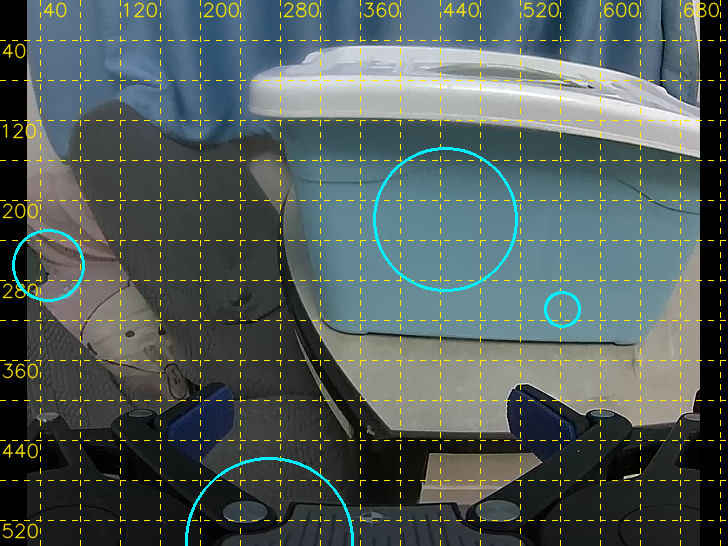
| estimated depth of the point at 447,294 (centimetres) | 27.4 |
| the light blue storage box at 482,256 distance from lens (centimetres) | 25.1 |
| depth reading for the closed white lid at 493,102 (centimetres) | 18.5 |
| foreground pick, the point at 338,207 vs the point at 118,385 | point at 338,207 |
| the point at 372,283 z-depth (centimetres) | 27.9 |
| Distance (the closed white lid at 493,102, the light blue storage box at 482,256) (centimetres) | 9.8 |
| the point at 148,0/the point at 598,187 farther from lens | point at 148,0 |
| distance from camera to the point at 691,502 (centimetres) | 4.9 |
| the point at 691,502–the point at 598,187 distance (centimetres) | 19.5 |
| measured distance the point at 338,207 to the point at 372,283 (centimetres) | 5.9 |
